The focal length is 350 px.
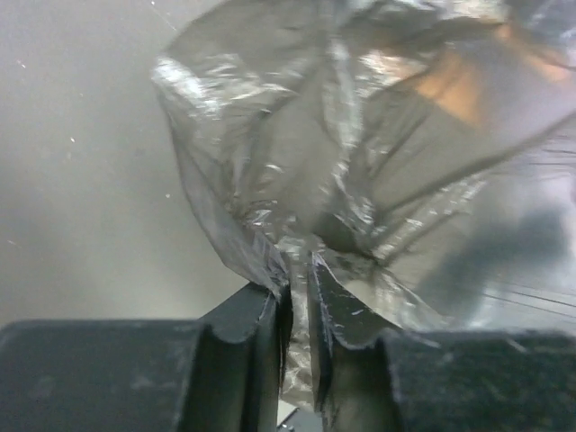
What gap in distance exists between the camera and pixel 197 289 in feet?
1.253

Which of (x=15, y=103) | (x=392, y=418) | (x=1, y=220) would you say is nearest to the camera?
(x=392, y=418)

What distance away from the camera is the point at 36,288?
12.31 inches

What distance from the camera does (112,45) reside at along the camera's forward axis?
0.394 m

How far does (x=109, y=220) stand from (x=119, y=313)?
93mm

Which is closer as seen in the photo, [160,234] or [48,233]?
[48,233]

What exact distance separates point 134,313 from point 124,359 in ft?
1.165

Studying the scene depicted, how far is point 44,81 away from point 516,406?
0.448 meters

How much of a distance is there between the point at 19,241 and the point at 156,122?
0.180 m

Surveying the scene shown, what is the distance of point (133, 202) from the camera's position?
36.9 centimetres

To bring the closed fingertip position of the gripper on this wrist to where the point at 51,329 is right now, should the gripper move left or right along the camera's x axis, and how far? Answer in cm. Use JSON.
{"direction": "left", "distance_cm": 2.5}

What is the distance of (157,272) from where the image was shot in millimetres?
366

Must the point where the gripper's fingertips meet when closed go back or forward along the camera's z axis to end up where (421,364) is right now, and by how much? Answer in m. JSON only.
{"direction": "back", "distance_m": 0.118}

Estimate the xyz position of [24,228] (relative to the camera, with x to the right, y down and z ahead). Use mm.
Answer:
(-245, 11, 318)

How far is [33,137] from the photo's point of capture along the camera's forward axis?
0.337 meters

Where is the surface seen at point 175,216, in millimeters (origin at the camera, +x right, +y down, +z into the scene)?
(-130, 0, 387)

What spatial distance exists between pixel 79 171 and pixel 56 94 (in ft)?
0.277

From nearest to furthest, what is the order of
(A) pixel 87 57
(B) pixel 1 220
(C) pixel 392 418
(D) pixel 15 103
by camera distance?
(C) pixel 392 418
(B) pixel 1 220
(D) pixel 15 103
(A) pixel 87 57

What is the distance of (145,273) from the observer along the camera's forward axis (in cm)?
36.0

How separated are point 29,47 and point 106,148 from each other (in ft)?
0.403

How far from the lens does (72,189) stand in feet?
1.127

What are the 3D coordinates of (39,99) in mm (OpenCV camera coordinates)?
(-253, -117, 347)

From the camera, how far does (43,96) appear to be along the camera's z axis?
0.349m

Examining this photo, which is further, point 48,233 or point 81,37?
point 81,37

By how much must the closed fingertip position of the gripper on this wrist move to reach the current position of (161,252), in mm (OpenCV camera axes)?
(-140, 19, 223)

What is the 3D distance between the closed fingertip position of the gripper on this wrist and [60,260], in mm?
282
